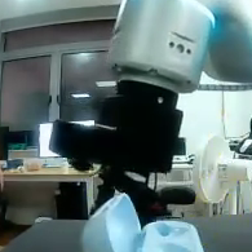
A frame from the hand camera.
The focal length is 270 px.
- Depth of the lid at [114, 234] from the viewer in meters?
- ~0.094 m
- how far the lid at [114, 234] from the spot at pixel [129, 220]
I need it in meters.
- ~0.013 m
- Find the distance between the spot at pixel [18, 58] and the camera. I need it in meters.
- ~3.166 m
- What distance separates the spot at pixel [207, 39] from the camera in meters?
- ~0.246 m
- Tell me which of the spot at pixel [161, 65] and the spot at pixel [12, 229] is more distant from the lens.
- the spot at pixel [12, 229]
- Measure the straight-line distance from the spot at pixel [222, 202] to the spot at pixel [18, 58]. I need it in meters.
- ~2.904 m
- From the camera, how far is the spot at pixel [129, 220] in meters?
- ~0.105 m
